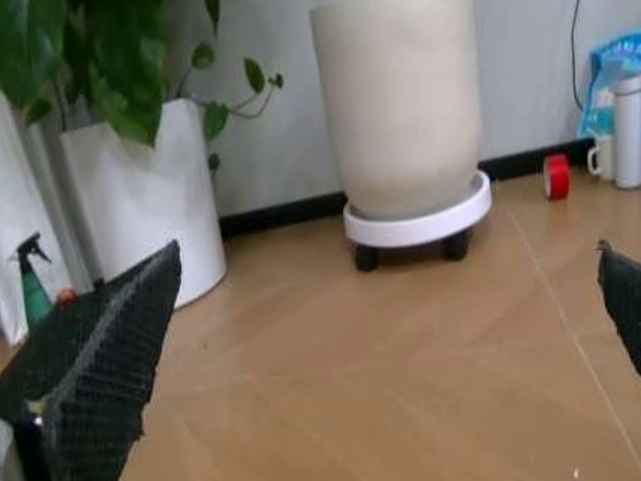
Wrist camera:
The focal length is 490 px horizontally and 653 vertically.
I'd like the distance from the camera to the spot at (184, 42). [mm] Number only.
1699

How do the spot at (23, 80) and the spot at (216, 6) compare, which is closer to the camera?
spot at (23, 80)

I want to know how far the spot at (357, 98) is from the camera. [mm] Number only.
1148

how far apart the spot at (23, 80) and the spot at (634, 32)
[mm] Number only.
1652

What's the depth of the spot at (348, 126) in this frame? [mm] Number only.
1194

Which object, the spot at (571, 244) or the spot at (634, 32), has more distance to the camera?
spot at (634, 32)

